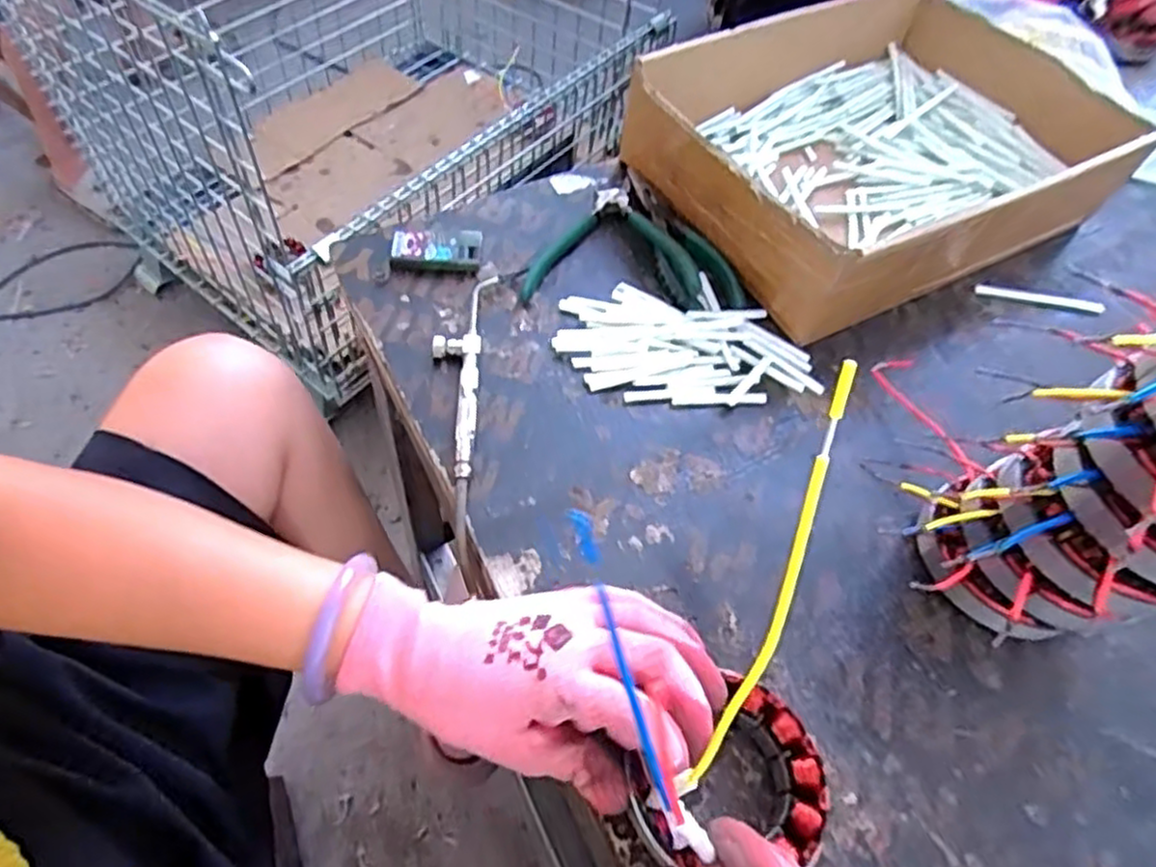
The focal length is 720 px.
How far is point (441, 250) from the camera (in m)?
0.54
